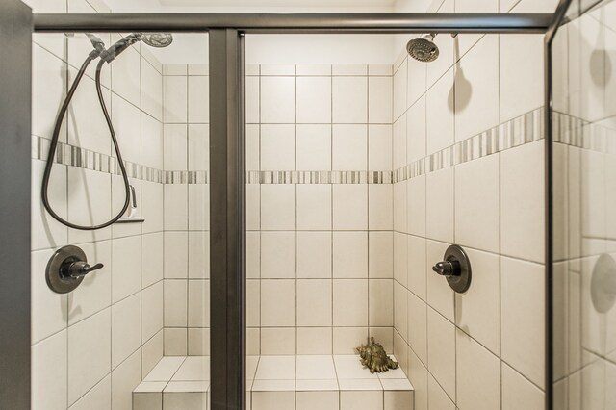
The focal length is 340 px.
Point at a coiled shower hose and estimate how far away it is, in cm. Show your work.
Position in the image: (54, 146)
Opposite edges: (83, 229), (92, 52)
Apparent span = sqrt((92 - 83)^2 + (229 - 52)^2) = 177 px
Actual span ≈ 60.0 cm
Depth = focal length * actual span / apparent span = 340 * 60.0 / 177 = 115.3 cm
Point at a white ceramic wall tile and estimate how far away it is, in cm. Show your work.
Position in the image: (523, 317)
Opposite edges: (518, 260), (528, 378)
Apparent span = sqrt((528 - 518)^2 + (378 - 260)^2) = 118 px
Actual span ≈ 34.9 cm
Depth = focal length * actual span / apparent span = 340 * 34.9 / 118 = 100.6 cm
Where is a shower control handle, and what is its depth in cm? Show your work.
Position in the image: (78, 269)
Opposite edges: (60, 269), (103, 266)
Apparent span = sqrt((103 - 60)^2 + (269 - 266)^2) = 43 px
Actual span ≈ 14.8 cm
Depth = focal length * actual span / apparent span = 340 * 14.8 / 43 = 117.0 cm
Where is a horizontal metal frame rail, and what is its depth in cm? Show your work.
Position in the image: (295, 21)
Opposite edges: (34, 21), (550, 21)
Apparent span = 550 - 34 = 516 px
Actual span ≈ 135.3 cm
Depth = focal length * actual span / apparent span = 340 * 135.3 / 516 = 89.2 cm
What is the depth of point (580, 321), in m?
0.79
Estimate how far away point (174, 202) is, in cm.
109.3
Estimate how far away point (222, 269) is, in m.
0.88
